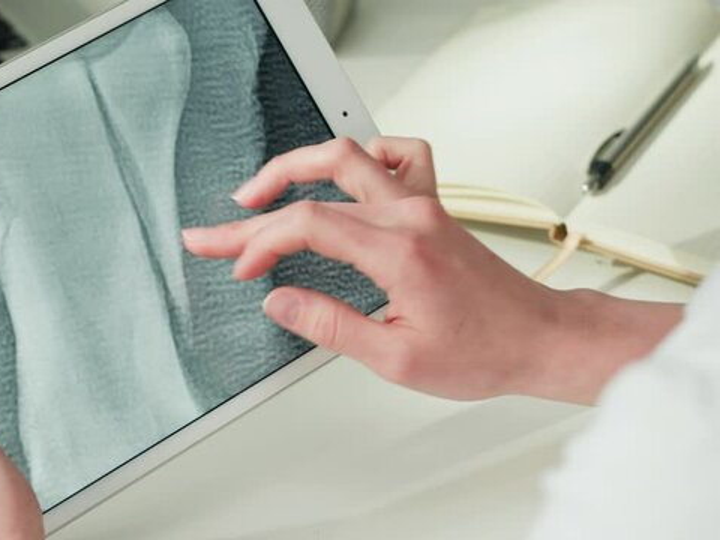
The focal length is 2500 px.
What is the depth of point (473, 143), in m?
1.33
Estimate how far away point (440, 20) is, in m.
1.50
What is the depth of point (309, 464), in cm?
115.2
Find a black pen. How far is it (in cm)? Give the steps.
Position in the image: (636, 132)
Opposite edges: (584, 191), (699, 56)
Size in pixels = sqrt((699 - 584)**2 + (191 - 56)**2) = 177 px
Actual size ~ 9.3 cm
Distance from the camera = focal length * actual size / size in pixels = 2500 * 9.3 / 177 = 131.4 cm
